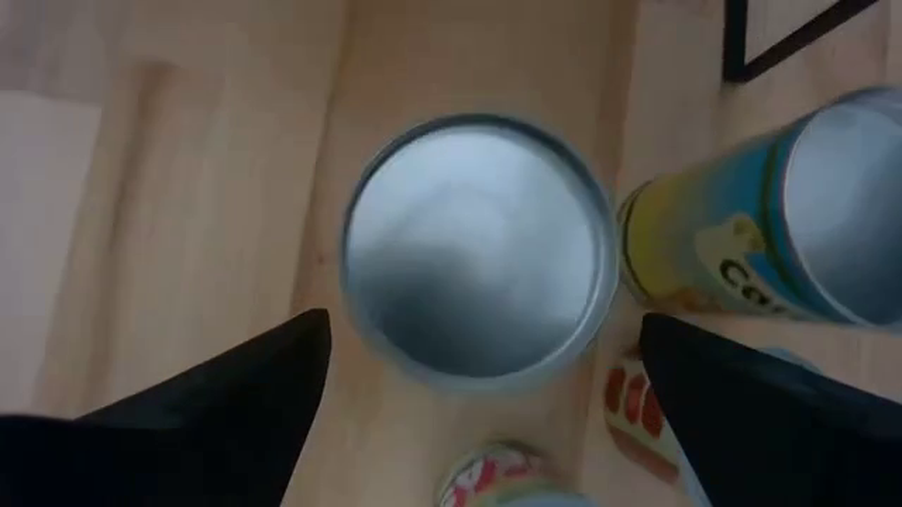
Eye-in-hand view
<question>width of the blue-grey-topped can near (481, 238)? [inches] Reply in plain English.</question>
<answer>I'd put it at 2.9 inches.</answer>
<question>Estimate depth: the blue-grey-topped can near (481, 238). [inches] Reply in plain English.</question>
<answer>Looks like 4.8 inches.</answer>
